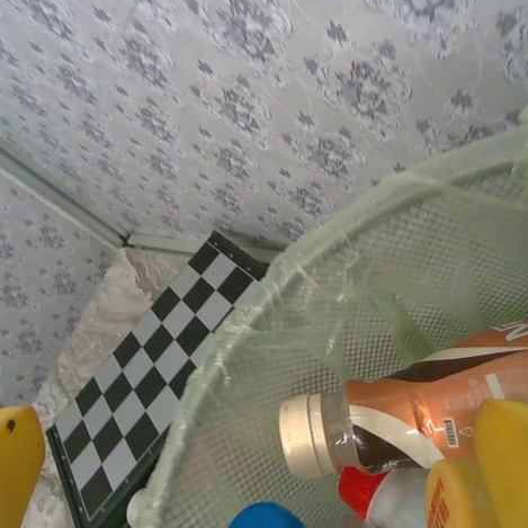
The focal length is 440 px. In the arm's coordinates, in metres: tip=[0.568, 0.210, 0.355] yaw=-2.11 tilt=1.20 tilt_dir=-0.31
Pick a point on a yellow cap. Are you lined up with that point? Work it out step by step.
Yellow cap: pixel (303, 438)
Going straight down, the gripper lands at: (412, 509)
Offset right in the image ≈ -0.026 m
Offset up in the image ≈ 0.022 m
Image right, in the arm's axes = (cos(yaw), sin(yaw)) = (cos(-2.11), sin(-2.11)) = (-0.513, -0.858)
Image up, in the arm's axes = (-sin(yaw), cos(yaw)) = (0.858, -0.513)
Move = offset right · image right + offset up · image up = -0.026 · (-0.513, -0.858) + 0.022 · (0.858, -0.513) = (0.032, 0.011) m
New position = tip + move = (0.568, 0.210) + (0.032, 0.011) = (0.600, 0.221) m
Distance to move = √(0.032² + 0.011²) = 0.034 m
Lined up (within 0.02 m)? 0.034 ≥ 0.02, so no
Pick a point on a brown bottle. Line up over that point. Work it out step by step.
Brown bottle: pixel (411, 418)
Going straight down, the gripper lands at: (412, 509)
Offset right in the image ≈ 0.013 m
Offset up in the image ≈ 0.024 m
Image right, in the arm's axes = (cos(yaw), sin(yaw)) = (cos(-2.11), sin(-2.11)) = (-0.513, -0.858)
Image up, in the arm's axes = (-sin(yaw), cos(yaw)) = (0.858, -0.513)
Move = offset right · image right + offset up · image up = 0.013 · (-0.513, -0.858) + 0.024 · (0.858, -0.513) = (0.014, -0.023) m
New position = tip + move = (0.568, 0.210) + (0.014, -0.023) = (0.582, 0.187) m
Distance to move = √(0.014² + (-0.023)²) = 0.027 m
Lined up already (within 0.02 m)? 0.027 ≥ 0.02, so no
